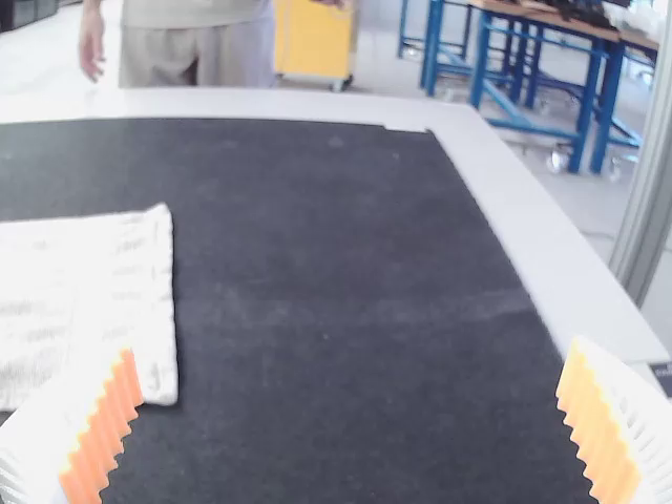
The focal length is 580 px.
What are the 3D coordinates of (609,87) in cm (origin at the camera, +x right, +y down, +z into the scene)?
(152.3, -101.5, 284.6)

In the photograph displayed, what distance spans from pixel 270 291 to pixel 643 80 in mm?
6531

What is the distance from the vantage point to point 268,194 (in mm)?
638

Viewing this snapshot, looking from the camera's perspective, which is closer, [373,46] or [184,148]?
[184,148]

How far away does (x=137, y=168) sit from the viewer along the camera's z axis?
67.7cm

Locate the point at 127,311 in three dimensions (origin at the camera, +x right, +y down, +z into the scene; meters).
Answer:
(-0.170, 0.037, 0.425)

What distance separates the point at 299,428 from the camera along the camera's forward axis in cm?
34.8

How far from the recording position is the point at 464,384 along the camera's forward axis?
39.6cm

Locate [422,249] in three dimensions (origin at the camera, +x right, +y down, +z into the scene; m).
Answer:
(0.077, -0.015, 0.563)

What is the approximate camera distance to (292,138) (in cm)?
81.5

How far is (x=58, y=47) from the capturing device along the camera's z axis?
496.0 cm

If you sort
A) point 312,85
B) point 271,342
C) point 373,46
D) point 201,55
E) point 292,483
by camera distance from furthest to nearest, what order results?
point 373,46 → point 312,85 → point 201,55 → point 271,342 → point 292,483

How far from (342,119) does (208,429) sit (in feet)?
2.240

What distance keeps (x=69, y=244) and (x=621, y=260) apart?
916mm

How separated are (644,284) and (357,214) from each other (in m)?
0.670

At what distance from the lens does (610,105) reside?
2895mm

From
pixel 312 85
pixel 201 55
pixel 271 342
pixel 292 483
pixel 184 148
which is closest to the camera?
pixel 292 483

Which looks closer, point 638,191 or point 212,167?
point 212,167

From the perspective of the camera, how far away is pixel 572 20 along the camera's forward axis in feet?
8.394

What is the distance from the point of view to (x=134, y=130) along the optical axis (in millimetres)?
803

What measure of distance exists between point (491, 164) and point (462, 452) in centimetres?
55.9

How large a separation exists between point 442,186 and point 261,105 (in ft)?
1.354
